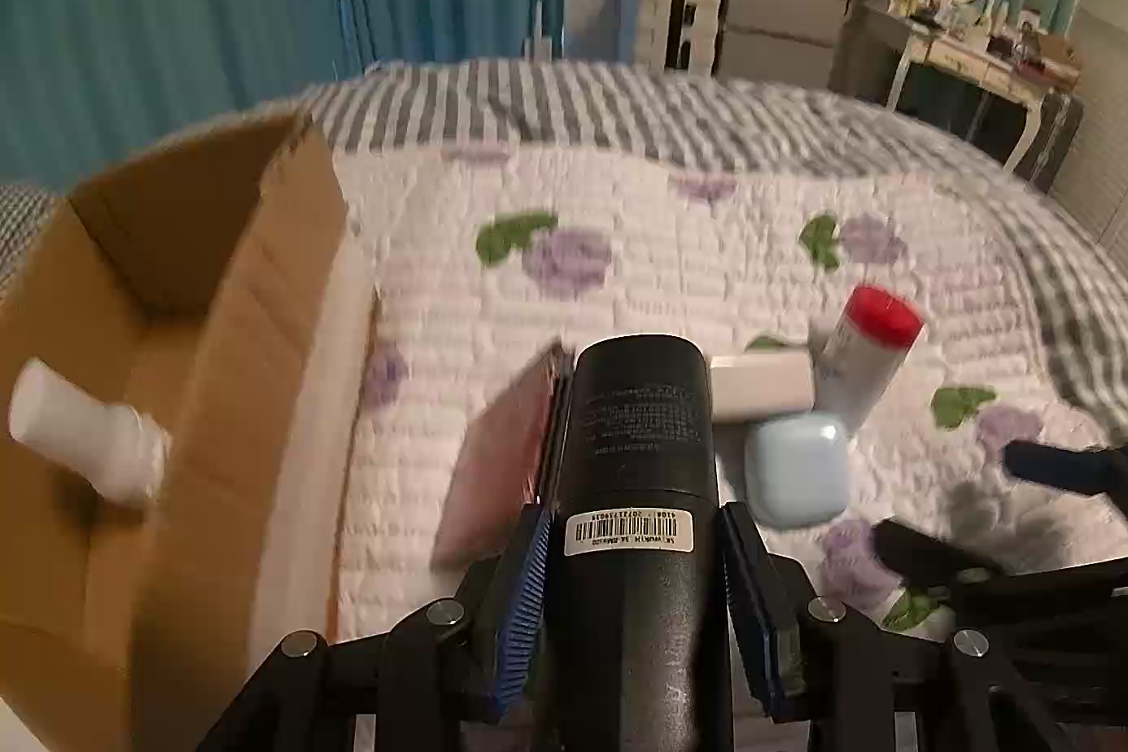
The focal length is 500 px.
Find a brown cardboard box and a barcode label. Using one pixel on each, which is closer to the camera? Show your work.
Brown cardboard box: pixel (219, 264), depth ≈ 18.5 cm
Barcode label: pixel (608, 529), depth ≈ 10.8 cm
Compare the depths: 10.8 < 18.5
Closer: barcode label
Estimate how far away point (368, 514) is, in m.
0.177
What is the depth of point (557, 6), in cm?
151.5
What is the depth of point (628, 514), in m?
0.109
